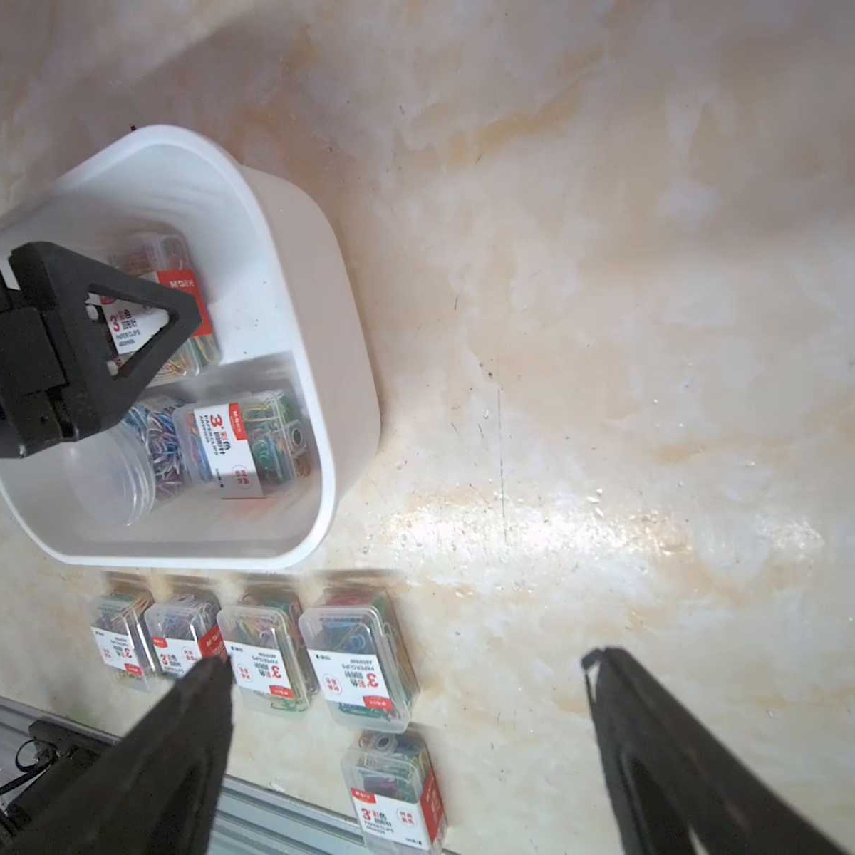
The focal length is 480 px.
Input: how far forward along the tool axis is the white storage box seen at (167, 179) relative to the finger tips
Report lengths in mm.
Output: 165 millimetres
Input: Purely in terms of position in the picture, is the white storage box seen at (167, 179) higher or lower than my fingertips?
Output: Higher
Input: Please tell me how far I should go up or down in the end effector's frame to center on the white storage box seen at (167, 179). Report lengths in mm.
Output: 83 millimetres up
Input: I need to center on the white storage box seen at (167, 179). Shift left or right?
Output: Left
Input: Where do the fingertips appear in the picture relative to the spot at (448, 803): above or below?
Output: Above
